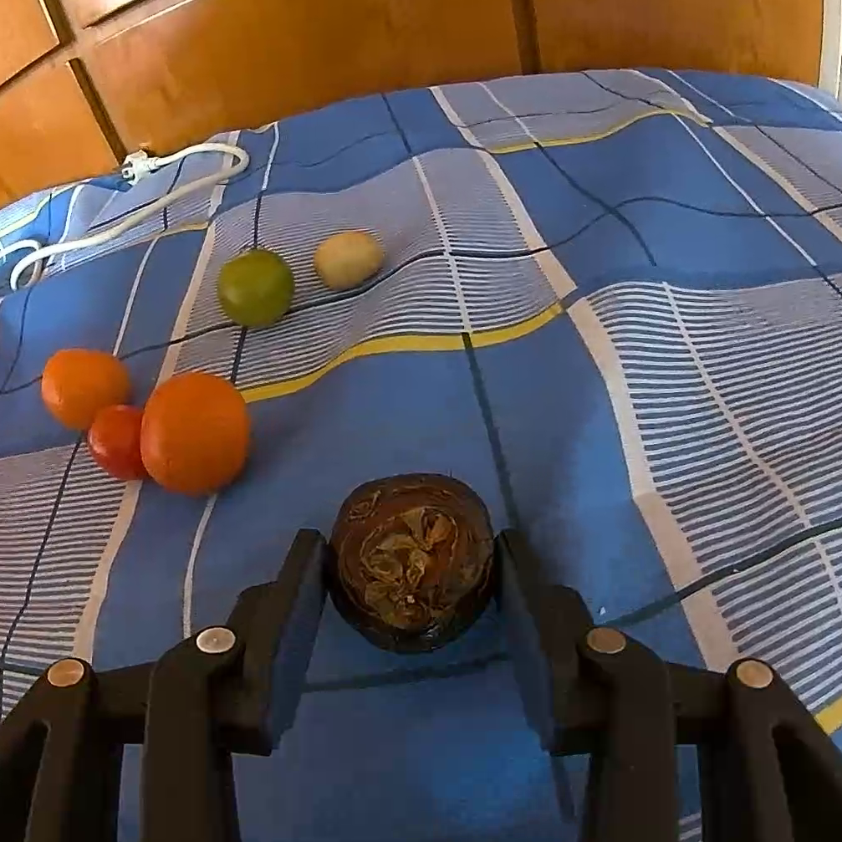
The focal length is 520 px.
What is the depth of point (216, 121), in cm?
39.1
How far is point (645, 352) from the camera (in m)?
0.15
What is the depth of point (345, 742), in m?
0.10
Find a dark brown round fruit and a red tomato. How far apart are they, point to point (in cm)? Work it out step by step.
Dark brown round fruit: at (414, 562), depth ≈ 10.4 cm
Red tomato: at (117, 441), depth ≈ 15.8 cm
Offset across the image ≈ 10.4 cm
Depth offset = 15.8 - 10.4 = 5.4 cm
Distance = √(offset across the image² + depth offset²) = √(10.4² + 5.4²) = 11.7 cm
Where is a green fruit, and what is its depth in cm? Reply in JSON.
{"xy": [253, 288], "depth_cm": 19.8}
